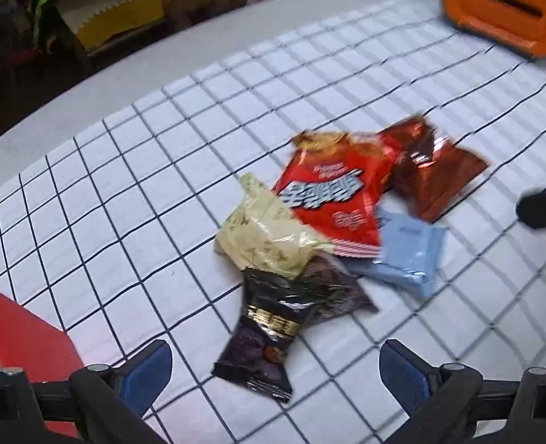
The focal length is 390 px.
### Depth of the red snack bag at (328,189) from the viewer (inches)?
10.2

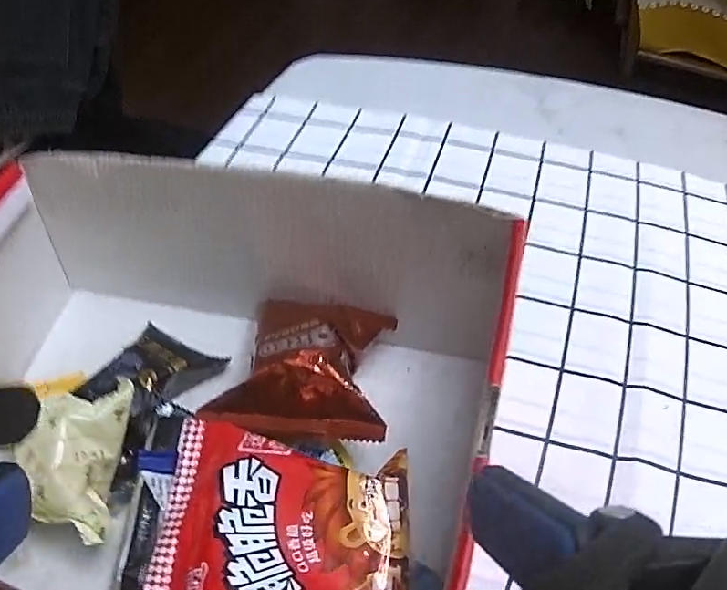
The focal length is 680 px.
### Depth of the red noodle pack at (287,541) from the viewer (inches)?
9.7

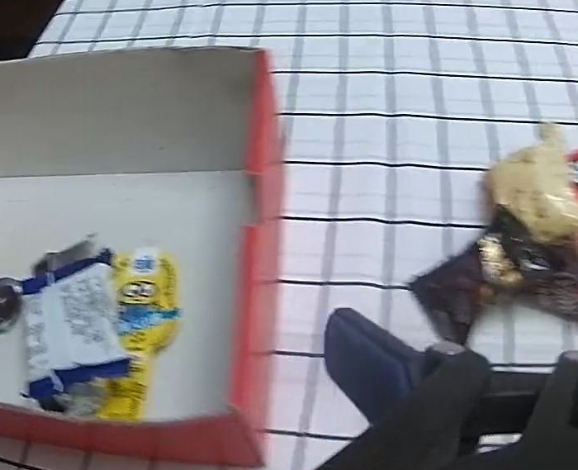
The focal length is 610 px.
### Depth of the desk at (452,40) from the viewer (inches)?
19.2

